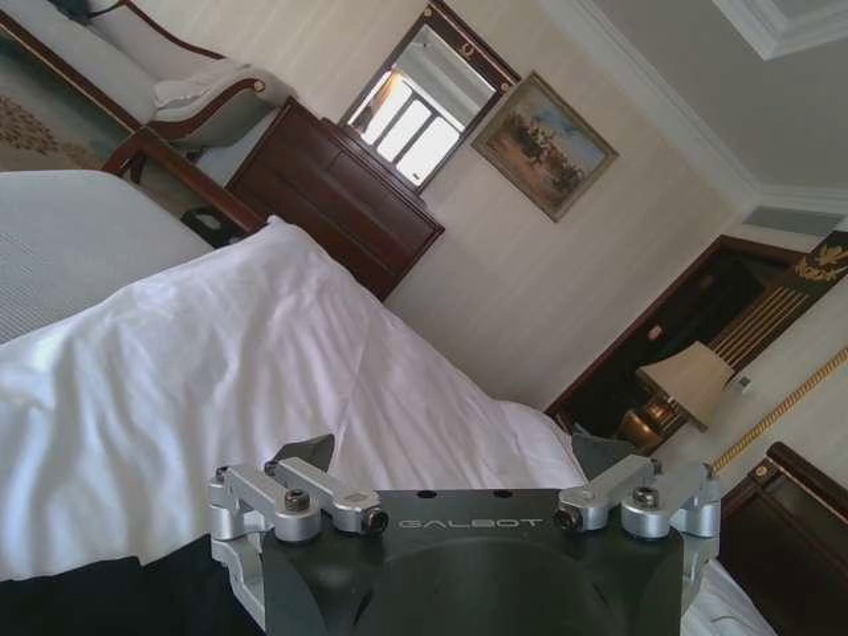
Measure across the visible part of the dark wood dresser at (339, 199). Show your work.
Actual size ~ 114.4 cm
Edges: (259, 142), (419, 257)
Apparent size = sqrt((419 - 259)**2 + (257 - 142)**2) = 197 px
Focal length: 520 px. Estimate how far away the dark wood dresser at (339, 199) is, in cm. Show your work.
Distance from the camera = focal length * actual size / apparent size = 520 * 114.4 / 197 = 302.0 cm
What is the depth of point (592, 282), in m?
3.77
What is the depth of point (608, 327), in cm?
387.6
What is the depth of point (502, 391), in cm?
398.5
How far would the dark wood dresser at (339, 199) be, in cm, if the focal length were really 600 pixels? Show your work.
Distance from the camera = focal length * actual size / apparent size = 600 * 114.4 / 197 = 348.4 cm
